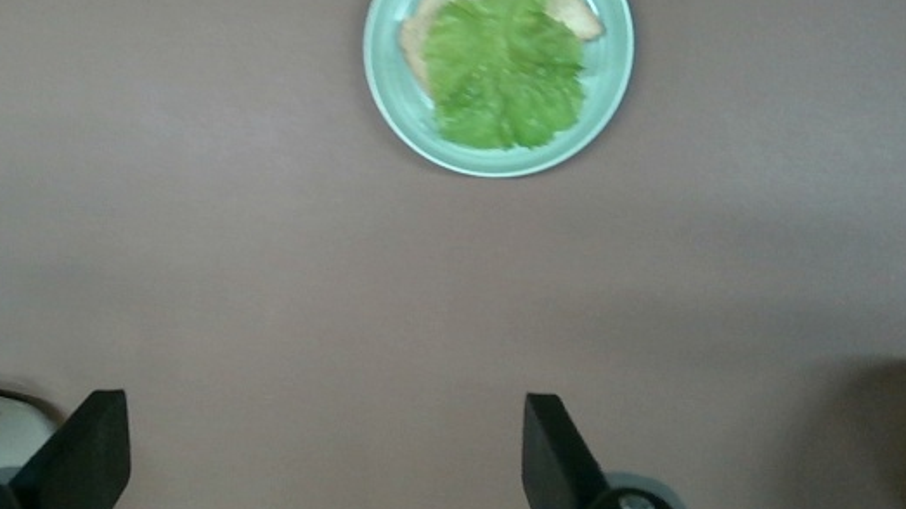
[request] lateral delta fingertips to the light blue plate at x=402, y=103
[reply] right by 3.7cm
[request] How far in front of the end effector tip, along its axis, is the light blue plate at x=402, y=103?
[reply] about 37.8cm
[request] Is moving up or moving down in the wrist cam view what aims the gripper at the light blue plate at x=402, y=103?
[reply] up
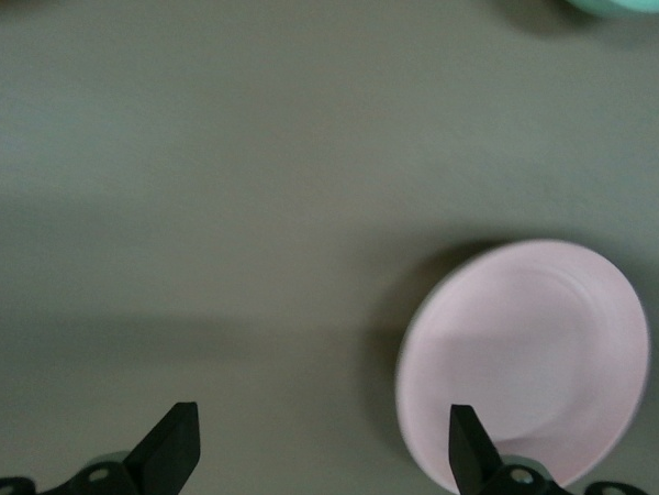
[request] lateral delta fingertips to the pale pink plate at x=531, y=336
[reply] right by 14.2cm
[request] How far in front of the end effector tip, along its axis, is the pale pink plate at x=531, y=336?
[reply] about 14.6cm
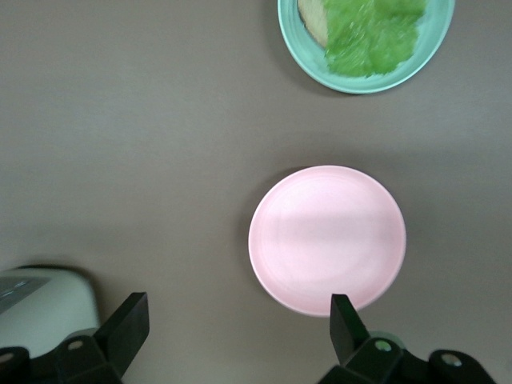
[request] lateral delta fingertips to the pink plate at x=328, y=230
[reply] right by 10.5cm
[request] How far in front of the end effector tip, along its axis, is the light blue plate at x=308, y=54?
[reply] about 22.8cm
